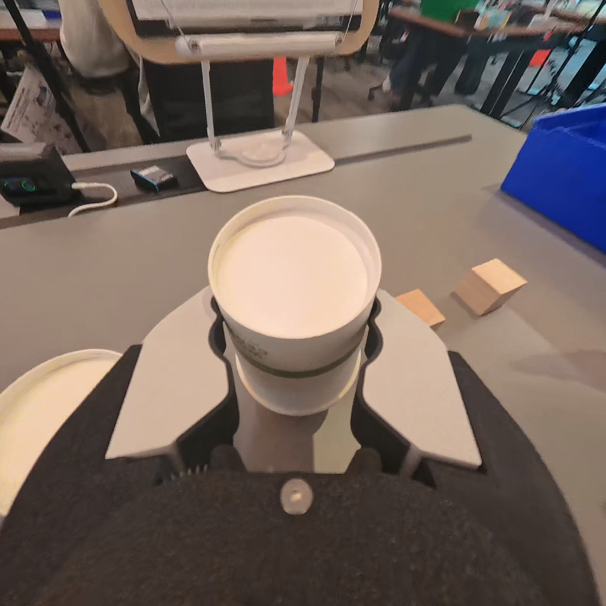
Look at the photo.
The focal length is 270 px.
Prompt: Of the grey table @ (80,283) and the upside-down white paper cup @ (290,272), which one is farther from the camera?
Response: the grey table

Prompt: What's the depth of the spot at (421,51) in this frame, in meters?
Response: 2.023 m

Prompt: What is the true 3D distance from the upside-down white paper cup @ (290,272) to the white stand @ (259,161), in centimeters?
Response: 42.7 cm

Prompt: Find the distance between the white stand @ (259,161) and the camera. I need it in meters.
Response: 0.456 m

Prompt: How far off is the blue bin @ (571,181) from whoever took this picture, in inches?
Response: 15.0 in

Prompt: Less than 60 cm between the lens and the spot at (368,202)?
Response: yes

